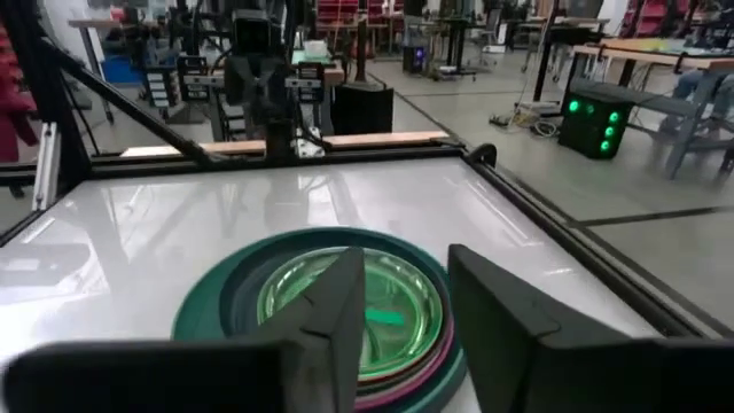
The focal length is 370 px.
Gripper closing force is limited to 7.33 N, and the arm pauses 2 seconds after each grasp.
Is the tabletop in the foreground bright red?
No, it's white.
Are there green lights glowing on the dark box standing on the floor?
Yes, the dark box on the floor has glowing green lights.
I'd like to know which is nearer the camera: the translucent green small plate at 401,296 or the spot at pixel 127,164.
Between the translucent green small plate at 401,296 and the spot at pixel 127,164, the lens is nearest to the translucent green small plate at 401,296.
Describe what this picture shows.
A dark two-fingered gripper reaches toward a stack of round dishes on a glossy white table, with a workshop full of benches and equipment behind it.
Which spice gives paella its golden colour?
Saffron
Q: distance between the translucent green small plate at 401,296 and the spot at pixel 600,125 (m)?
Measured point to point, the translucent green small plate at 401,296 and the spot at pixel 600,125 are 3.27 meters apart.
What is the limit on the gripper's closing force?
7.33 N
